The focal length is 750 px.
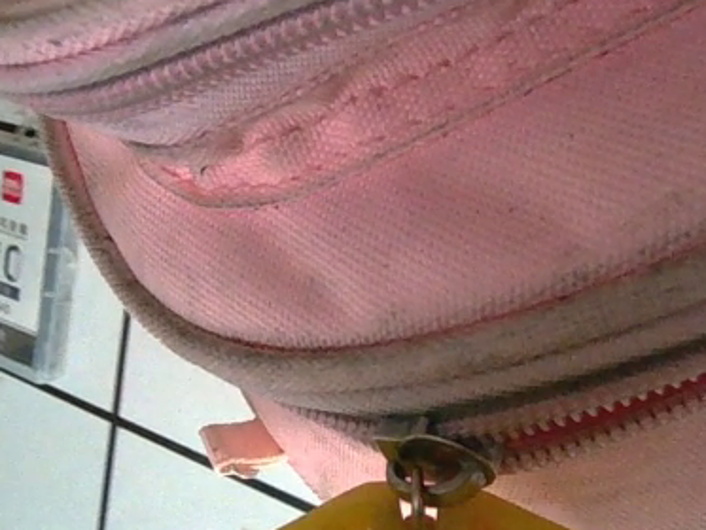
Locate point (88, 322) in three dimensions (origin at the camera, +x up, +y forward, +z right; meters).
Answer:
(-0.022, 0.296, -0.102)

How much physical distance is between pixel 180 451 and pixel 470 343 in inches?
8.66

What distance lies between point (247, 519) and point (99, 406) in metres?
0.077

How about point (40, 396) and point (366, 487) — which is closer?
point (366, 487)

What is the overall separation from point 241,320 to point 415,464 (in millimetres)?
26

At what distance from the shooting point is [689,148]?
0.071 meters

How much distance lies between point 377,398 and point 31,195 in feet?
0.816

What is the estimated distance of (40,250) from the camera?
294mm

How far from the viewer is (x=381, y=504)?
3.35 inches

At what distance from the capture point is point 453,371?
0.080 meters

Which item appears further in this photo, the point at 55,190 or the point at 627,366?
the point at 55,190

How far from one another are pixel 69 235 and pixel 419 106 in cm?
24.6

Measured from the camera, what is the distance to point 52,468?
0.313 metres

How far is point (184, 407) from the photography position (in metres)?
0.274

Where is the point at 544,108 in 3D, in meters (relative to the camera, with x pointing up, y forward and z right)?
(0.016, 0.075, 0.020)

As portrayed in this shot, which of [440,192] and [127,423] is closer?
[440,192]

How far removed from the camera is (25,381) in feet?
1.043

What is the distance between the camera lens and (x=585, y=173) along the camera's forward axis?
2.92 inches

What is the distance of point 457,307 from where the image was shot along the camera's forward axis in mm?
79

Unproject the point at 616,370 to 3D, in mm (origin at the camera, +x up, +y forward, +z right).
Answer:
(-11, 78, 28)

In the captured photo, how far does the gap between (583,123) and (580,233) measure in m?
0.011
